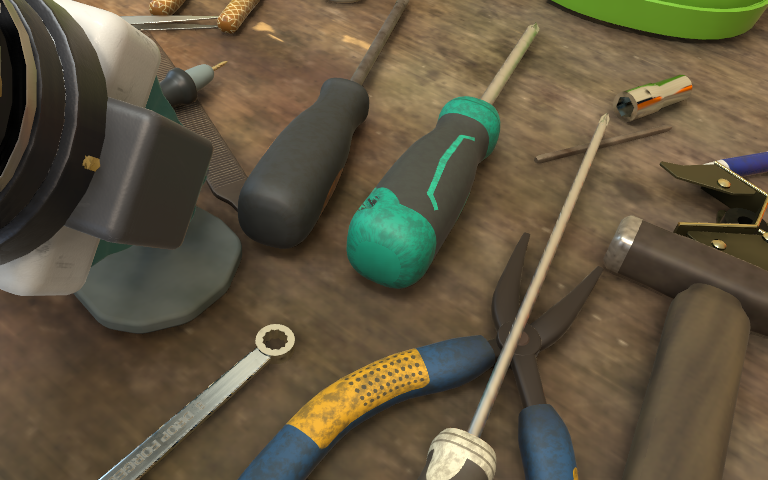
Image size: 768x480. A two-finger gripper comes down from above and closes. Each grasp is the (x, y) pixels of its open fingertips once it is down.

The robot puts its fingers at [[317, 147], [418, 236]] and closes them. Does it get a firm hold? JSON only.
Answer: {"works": false, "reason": "finger_hits_object"}

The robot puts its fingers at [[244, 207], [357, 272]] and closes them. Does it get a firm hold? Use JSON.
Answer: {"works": false, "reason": "finger_hits_object"}

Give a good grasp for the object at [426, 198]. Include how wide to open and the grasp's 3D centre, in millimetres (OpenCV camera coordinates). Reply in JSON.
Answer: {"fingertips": [[375, 177], [489, 222]], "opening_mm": 54, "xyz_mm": [20, -17, 308]}

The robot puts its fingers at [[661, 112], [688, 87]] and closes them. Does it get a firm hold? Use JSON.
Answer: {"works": false, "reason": "finger_hits_object"}

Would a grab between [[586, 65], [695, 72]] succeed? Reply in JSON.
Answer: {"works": false, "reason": "misses"}

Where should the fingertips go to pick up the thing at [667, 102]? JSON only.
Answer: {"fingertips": [[607, 113], [698, 100]]}

